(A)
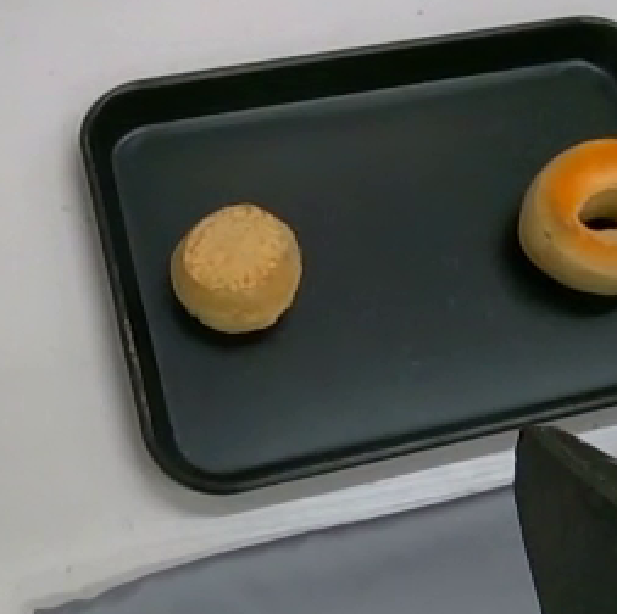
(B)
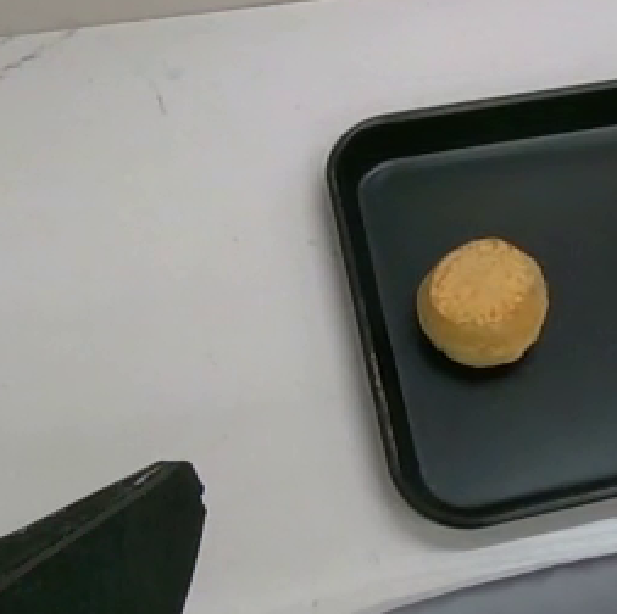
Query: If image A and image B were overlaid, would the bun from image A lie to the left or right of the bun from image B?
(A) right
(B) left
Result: B
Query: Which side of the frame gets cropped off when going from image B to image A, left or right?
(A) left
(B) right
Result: A
